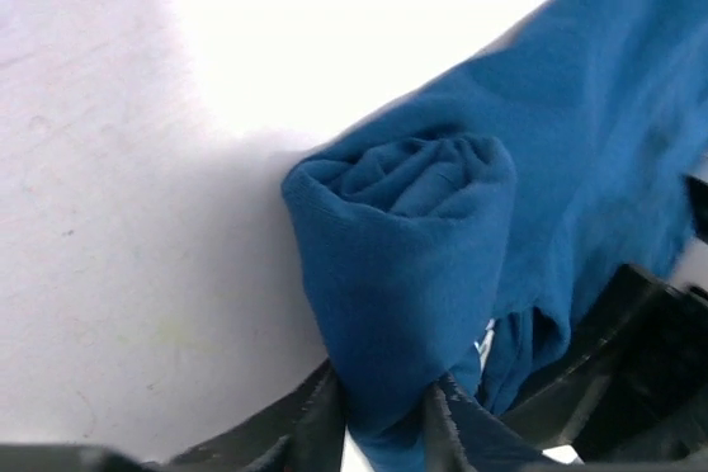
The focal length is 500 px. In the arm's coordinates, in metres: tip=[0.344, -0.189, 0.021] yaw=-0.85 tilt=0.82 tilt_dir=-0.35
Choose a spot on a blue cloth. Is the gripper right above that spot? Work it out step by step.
Blue cloth: at (495, 199)
Spot straight below the gripper: (359, 350)
Error right in the picture ≈ 0.028 m
Error up in the picture ≈ 0.049 m
Picture right, in the arm's axes = (cos(yaw), sin(yaw)) = (cos(-0.85), sin(-0.85)) = (0.660, -0.751)
Picture up, in the arm's axes = (-sin(yaw), cos(yaw)) = (0.751, 0.660)
Move = error right * picture right + error up * picture up = 0.028 * (0.660, -0.751) + 0.049 * (0.751, 0.660) = (0.055, 0.011) m
New position = tip + move = (0.344, -0.189) + (0.055, 0.011) = (0.399, -0.178) m
Distance to move = sqrt(0.055^2 + 0.011^2) = 0.056 m
Lined up (within 0.02 m)? 0.056 >= 0.02, so no
